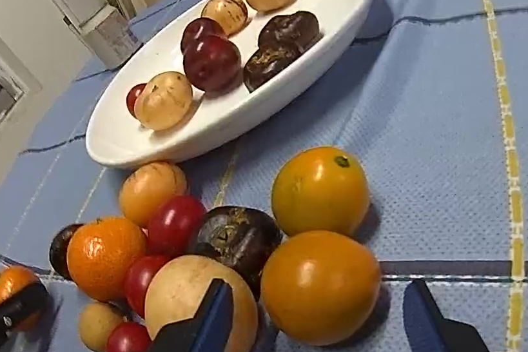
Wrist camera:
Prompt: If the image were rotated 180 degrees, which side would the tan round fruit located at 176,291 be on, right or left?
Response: right

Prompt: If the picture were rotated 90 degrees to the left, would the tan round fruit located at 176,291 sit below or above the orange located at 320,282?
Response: below

